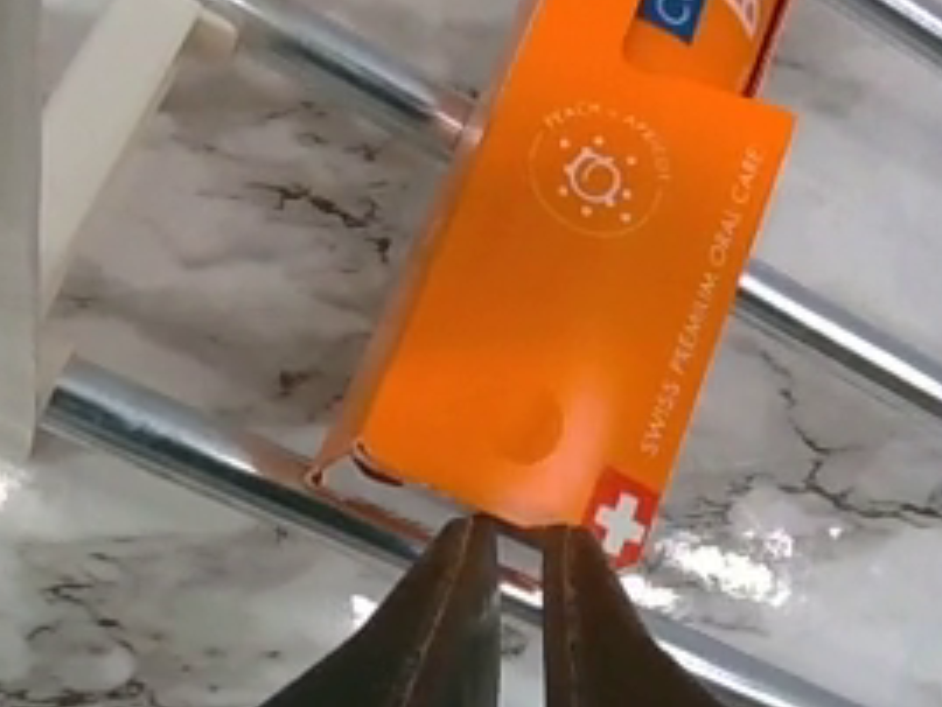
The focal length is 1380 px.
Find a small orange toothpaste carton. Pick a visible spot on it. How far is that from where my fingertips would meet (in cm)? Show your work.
Where the fingertips would meet: pixel (517, 561), depth ≈ 14.9 cm
Small orange toothpaste carton: pixel (534, 372), depth ≈ 15.2 cm
Forward = object depth − fingertip depth = 15.2 − 14.9 = 0.3 cm
Right of the fingertips ≈ 0.2 cm
Down from the fingertips ≈ -2.0 cm
Straight-line distance = √(forward² + right² + down²) = √(0.3² + 0.2² + (-2.0)²) = 2.0 cm
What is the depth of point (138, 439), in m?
0.195
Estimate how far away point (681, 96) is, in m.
0.163
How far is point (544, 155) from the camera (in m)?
0.157
